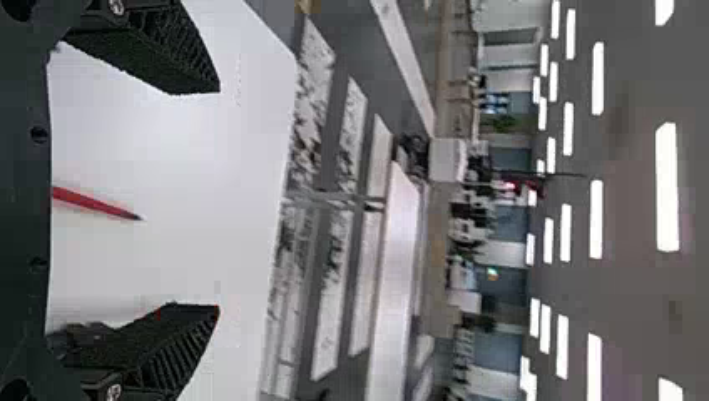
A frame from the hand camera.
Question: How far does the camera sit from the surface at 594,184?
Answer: ~5.63 meters

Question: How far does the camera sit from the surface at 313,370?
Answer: ~2.45 meters

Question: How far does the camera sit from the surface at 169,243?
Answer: ~0.41 meters

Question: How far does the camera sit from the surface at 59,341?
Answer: ~0.29 meters

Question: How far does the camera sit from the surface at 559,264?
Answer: ~7.51 meters

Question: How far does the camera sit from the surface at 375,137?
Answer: ~3.41 meters

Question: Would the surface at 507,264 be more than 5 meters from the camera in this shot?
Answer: Yep

